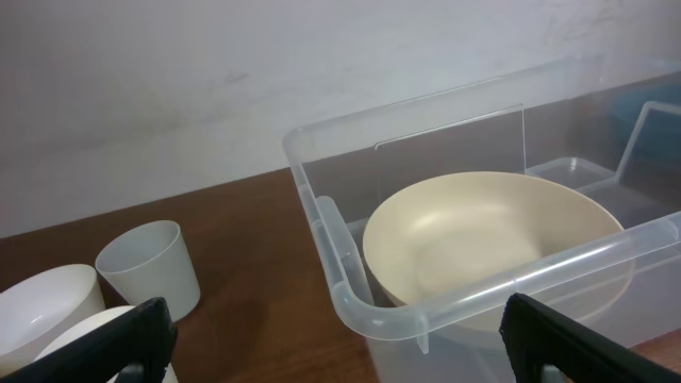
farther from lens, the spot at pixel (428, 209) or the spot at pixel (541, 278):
spot at pixel (428, 209)
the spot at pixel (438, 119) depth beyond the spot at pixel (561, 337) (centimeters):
31
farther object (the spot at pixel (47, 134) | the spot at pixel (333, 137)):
spot at pixel (47, 134)
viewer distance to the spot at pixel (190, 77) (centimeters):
52
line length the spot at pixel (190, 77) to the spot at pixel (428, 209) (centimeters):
41
